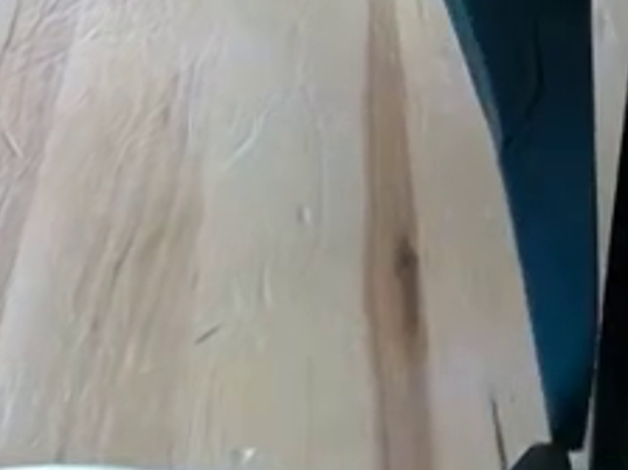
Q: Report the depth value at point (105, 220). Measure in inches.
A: 8.0 inches.
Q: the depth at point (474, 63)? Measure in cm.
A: 10.4 centimeters.
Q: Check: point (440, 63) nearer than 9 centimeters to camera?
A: No.
